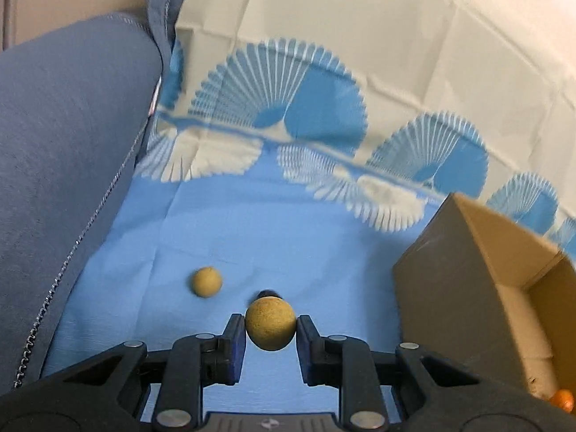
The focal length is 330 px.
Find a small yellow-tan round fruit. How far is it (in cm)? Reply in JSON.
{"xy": [270, 319], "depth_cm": 14.1}
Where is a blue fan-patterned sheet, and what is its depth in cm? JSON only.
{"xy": [307, 223], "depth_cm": 41.4}
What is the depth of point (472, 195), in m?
0.59
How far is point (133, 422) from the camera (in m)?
0.06
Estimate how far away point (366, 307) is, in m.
0.36
